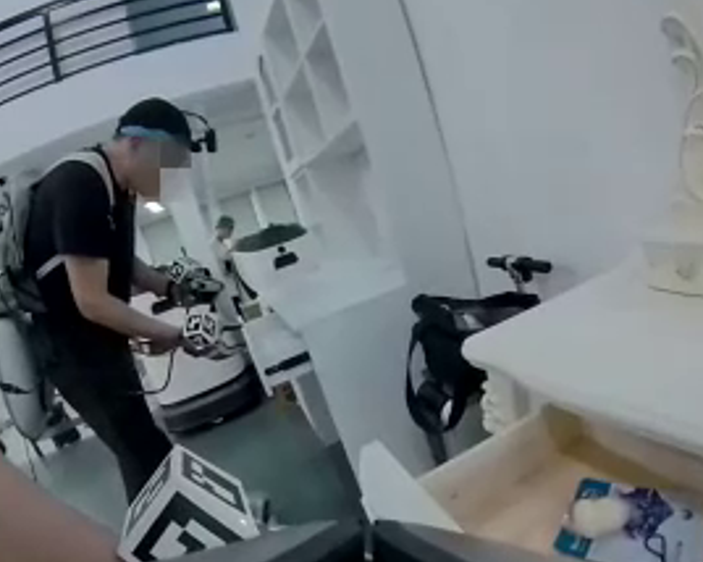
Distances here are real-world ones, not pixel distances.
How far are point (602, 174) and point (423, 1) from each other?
2.514 feet

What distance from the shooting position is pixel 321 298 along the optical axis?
1348mm

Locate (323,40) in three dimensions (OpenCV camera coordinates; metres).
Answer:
(-0.095, -0.783, 1.215)

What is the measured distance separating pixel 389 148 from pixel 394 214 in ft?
0.645

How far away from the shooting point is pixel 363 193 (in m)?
1.866

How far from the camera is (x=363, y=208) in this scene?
1875 millimetres

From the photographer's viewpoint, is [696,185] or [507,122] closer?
[696,185]

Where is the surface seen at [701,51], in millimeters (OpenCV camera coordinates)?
(500, -356, 426)

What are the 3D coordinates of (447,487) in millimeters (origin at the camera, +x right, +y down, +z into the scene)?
(108, 232, 401)

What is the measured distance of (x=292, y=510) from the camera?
57.09 inches

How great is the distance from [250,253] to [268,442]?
1.268m

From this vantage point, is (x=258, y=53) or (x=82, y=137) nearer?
(x=258, y=53)

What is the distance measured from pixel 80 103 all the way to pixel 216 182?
149.7cm

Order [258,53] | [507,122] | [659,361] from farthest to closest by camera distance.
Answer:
1. [258,53]
2. [507,122]
3. [659,361]

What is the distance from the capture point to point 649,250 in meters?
0.520

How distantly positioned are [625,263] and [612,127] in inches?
10.40

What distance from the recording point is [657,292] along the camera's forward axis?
52.3 cm

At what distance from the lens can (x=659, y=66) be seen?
1.679 ft

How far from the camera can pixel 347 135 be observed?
133.4 centimetres

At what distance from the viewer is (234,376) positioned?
8.631 feet

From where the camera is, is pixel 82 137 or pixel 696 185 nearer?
pixel 696 185

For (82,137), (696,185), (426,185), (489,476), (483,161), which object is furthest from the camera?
(82,137)

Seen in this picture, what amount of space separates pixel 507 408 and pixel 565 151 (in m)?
0.571
